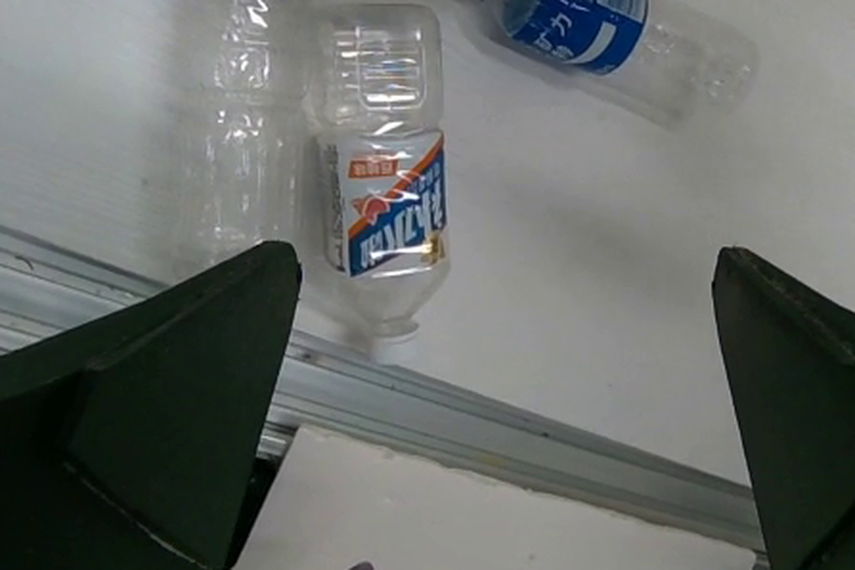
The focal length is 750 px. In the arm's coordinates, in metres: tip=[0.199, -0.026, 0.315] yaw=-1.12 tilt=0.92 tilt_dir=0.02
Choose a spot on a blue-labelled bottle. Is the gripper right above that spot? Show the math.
Blue-labelled bottle: pixel (664, 58)
Spot straight below the gripper: (275, 171)
Offset right in the picture ≈ 0.272 m
Offset up in the picture ≈ 0.068 m
Picture right, in the arm's axes = (cos(yaw), sin(yaw)) = (cos(-1.12), sin(-1.12)) = (0.436, -0.900)
Picture up, in the arm's axes = (-sin(yaw), cos(yaw)) = (0.900, 0.436)
Move = offset right × picture right + offset up × picture up = 0.272 × (0.436, -0.900) + 0.068 × (0.900, 0.436) = (0.180, -0.215) m
Goal = tip + move = (0.199, -0.026) + (0.180, -0.215) = (0.379, -0.241) m
Distance to move = √(0.180² + (-0.215)²) = 0.280 m
Lined up (within 0.02 m)? 0.280 ≥ 0.02, so no
